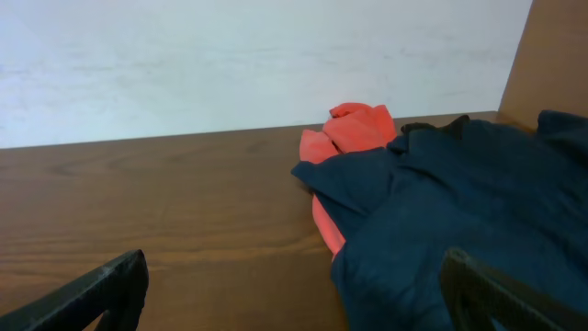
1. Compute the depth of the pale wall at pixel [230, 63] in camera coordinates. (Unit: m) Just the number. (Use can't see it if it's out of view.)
0.546
